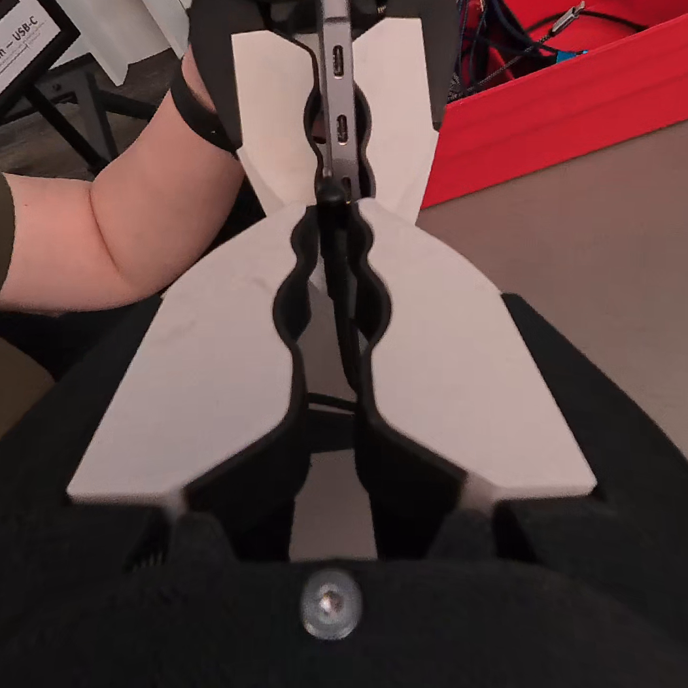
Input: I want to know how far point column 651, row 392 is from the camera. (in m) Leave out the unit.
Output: 0.308
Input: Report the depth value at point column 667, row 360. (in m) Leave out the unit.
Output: 0.312
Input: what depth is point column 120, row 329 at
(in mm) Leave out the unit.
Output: 89
